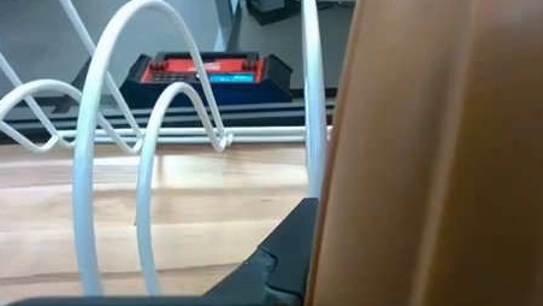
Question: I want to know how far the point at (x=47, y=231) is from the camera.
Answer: roughly 31.6cm

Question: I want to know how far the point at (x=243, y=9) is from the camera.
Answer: roughly 226.4cm

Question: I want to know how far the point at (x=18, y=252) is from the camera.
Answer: roughly 30.6cm

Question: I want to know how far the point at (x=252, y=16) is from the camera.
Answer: roughly 223.3cm

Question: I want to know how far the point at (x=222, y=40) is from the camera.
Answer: roughly 204.1cm

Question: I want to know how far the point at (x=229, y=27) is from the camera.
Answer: roughly 207.2cm

